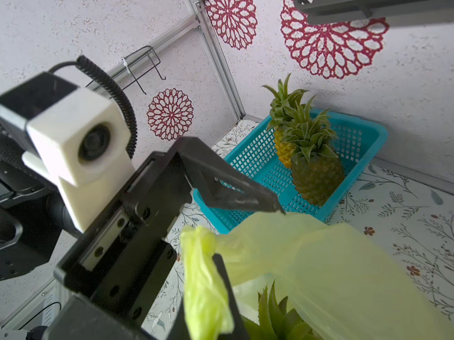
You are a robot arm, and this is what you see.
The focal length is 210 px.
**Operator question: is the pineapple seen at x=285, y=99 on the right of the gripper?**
Yes

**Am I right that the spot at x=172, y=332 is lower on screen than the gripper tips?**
Yes

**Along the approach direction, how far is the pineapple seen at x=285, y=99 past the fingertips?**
37.6 cm

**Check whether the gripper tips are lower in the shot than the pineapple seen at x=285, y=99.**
Yes

